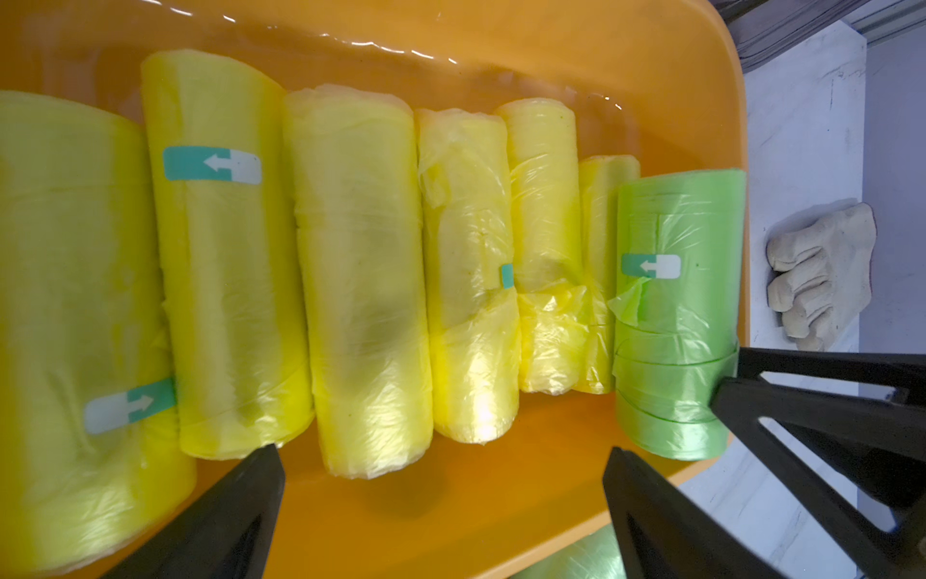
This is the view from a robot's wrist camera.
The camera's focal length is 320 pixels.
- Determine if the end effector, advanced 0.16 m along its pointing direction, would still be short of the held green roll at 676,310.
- no
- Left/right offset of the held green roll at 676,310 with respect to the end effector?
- About 0.101 m right.
